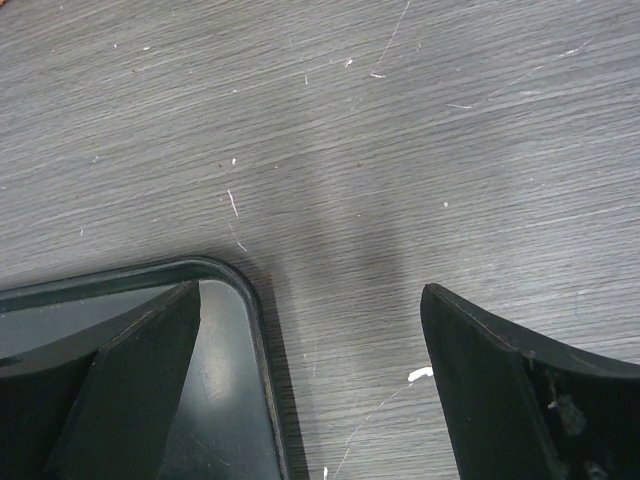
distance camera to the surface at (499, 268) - 0.211 m
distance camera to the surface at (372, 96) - 0.218 m
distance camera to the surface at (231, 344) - 0.239 m
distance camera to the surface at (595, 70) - 0.199 m
